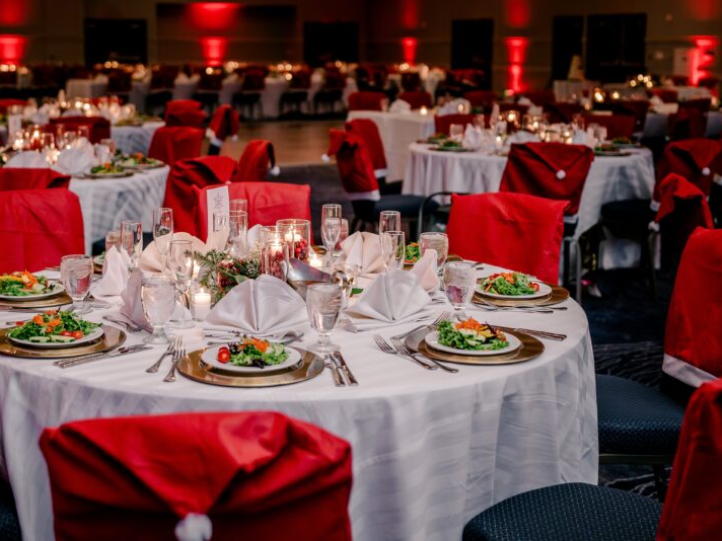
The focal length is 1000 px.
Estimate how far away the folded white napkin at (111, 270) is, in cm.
286.1
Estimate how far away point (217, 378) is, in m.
2.150
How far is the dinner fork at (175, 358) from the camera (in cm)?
227.5
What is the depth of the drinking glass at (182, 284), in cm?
258.4
